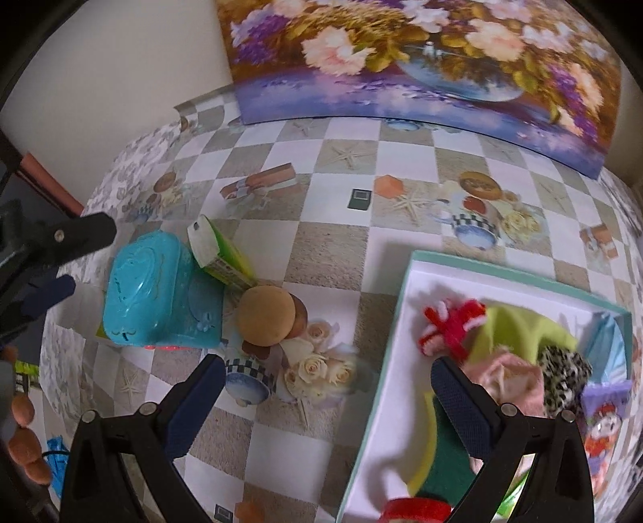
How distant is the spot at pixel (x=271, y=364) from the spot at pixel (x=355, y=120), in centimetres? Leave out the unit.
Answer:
30.5
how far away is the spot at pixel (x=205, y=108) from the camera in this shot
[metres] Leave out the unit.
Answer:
0.330
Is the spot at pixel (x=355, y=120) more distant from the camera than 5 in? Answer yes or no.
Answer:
Yes
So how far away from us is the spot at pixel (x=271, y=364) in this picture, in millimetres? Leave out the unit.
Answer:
189
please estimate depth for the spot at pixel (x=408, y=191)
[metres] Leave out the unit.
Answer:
0.221
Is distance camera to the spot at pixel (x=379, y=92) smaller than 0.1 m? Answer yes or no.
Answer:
No
